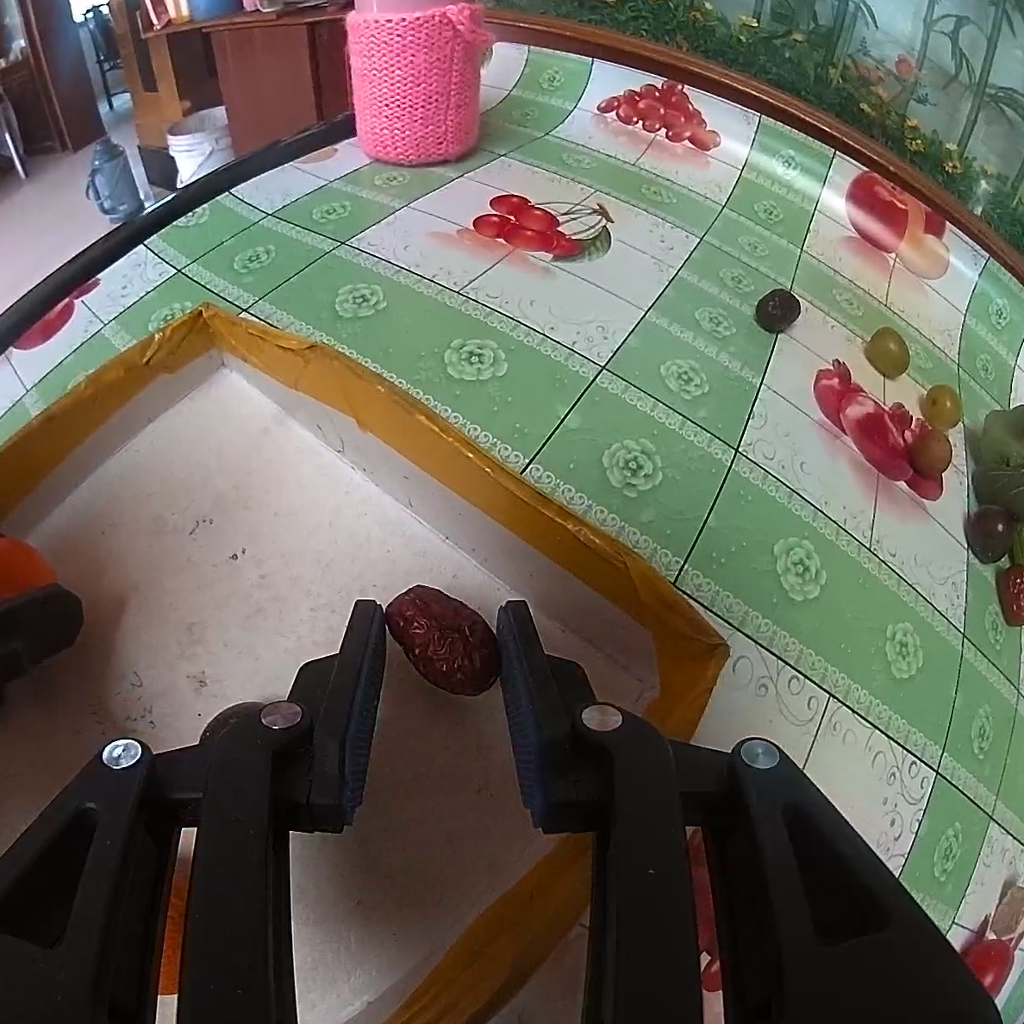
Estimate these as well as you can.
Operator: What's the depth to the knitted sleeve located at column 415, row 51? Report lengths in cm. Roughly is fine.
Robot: ~21 centimeters
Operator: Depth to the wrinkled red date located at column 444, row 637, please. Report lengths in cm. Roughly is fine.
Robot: ~11 centimeters
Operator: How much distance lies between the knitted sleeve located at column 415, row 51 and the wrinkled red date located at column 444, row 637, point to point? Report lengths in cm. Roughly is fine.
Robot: ~27 centimeters
